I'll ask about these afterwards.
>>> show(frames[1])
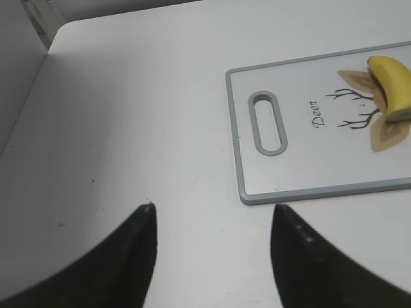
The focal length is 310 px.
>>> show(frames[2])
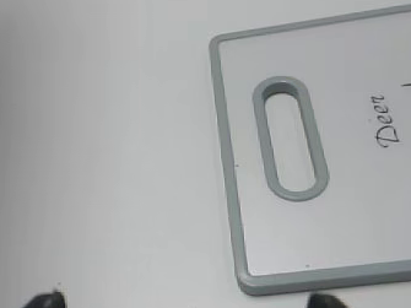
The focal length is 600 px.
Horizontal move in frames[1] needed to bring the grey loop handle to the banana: right.
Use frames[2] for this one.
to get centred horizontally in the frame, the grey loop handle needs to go left.
